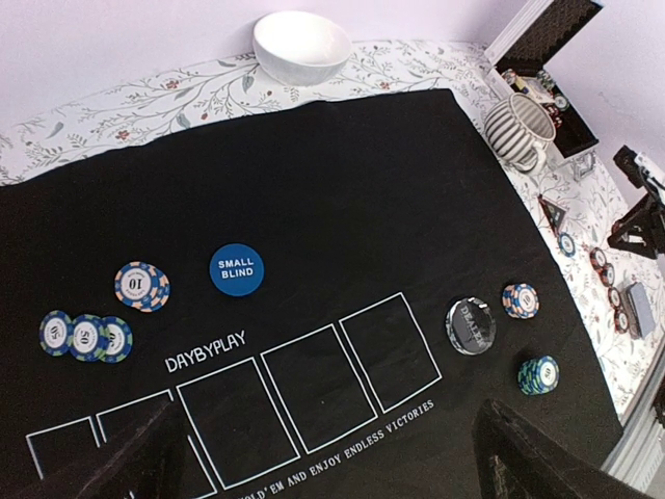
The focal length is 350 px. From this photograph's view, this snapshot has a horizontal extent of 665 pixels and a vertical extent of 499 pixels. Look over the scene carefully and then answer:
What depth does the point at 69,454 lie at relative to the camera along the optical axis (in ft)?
0.666

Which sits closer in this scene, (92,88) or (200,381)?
(200,381)

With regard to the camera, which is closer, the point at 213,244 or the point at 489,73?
the point at 213,244

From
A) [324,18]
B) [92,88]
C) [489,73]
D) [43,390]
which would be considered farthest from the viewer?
[489,73]

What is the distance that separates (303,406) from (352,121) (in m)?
0.321

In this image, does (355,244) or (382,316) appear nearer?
(382,316)

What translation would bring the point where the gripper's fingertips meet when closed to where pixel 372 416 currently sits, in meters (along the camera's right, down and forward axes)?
(0.038, 0.100, 0.193)

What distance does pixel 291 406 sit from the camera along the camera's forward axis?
274 millimetres

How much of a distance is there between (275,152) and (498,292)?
0.965ft

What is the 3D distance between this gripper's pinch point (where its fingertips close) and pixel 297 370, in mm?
203

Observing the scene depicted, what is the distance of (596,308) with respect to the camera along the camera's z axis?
1.365 ft

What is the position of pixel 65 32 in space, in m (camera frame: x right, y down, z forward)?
(-0.274, -0.220, 0.251)

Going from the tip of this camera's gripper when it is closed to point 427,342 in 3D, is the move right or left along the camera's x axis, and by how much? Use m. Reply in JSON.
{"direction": "right", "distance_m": 0.095}

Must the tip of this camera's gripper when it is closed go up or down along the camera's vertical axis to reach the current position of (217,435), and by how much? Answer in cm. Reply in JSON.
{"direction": "down", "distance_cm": 10.2}

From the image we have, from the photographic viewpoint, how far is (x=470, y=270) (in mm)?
374

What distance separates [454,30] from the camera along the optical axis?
1.809ft

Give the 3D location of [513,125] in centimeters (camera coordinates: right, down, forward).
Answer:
(24.5, -15.8, 40.9)

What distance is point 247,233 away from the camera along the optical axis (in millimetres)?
323

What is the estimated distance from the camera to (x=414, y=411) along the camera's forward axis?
0.298m

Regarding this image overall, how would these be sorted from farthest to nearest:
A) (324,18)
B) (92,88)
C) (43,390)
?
(324,18) → (92,88) → (43,390)

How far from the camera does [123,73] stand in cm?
34.1

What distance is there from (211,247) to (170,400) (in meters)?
0.139

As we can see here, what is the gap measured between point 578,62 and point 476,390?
0.741 metres

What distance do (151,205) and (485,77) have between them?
1.918 ft

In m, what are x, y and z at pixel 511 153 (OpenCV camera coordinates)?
(0.250, -0.125, 0.431)

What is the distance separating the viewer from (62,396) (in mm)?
221

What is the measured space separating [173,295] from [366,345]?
17.7 cm
